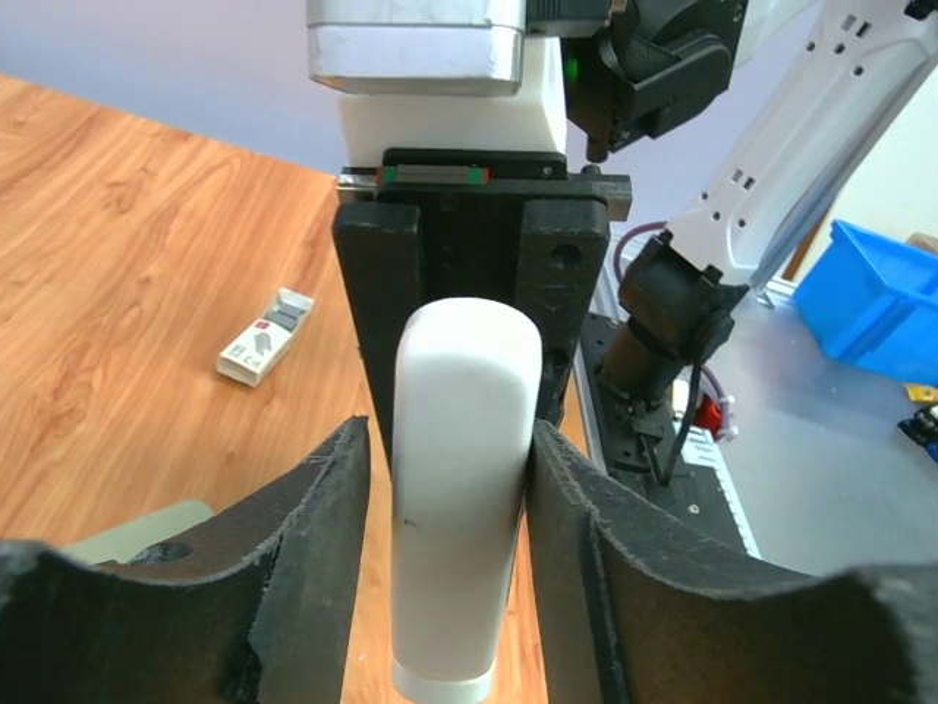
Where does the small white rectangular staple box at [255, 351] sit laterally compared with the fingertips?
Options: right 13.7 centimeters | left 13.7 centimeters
left 13.7 centimeters
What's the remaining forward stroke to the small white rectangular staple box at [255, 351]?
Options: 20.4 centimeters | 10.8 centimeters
20.4 centimeters
